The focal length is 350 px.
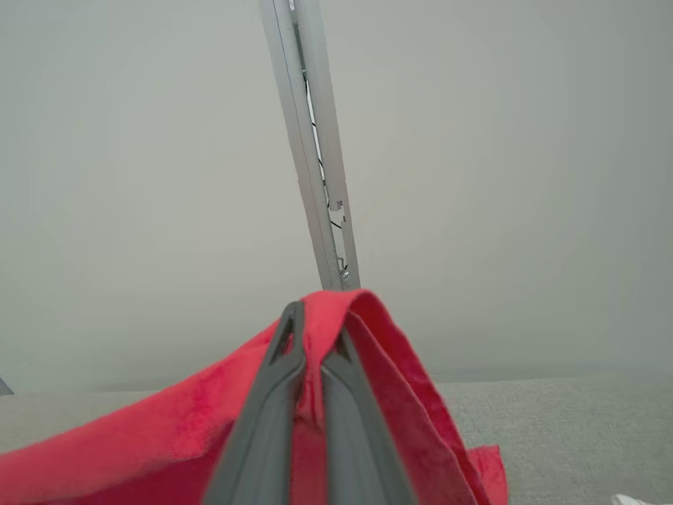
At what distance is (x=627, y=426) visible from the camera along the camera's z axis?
326 mm

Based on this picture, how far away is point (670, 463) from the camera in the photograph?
0.285 m

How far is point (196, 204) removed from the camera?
1.856ft

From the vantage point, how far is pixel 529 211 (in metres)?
0.529

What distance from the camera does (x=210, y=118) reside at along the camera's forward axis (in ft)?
1.647

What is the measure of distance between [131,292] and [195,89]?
0.422 m

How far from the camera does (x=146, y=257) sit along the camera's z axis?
0.622 metres

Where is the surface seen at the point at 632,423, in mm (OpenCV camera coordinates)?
(270, 156, 328)

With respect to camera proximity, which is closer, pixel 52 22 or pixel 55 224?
pixel 52 22

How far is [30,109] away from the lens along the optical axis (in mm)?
493

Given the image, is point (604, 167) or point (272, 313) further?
point (272, 313)

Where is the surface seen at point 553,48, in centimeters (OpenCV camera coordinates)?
(26.3, -24.8, 43.1)

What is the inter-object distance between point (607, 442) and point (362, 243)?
14.99 inches

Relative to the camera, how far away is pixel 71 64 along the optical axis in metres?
0.461

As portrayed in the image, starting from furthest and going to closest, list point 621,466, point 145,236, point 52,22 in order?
point 145,236
point 52,22
point 621,466

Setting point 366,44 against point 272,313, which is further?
point 272,313

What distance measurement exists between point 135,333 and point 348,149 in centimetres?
59.2

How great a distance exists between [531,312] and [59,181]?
2.767 feet

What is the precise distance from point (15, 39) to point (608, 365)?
1083 millimetres

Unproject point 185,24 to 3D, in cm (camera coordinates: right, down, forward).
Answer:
(-20.3, -30.9, 44.2)

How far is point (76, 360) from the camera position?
0.768 metres

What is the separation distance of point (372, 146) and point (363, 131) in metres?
0.026

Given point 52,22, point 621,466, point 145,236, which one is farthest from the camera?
point 145,236
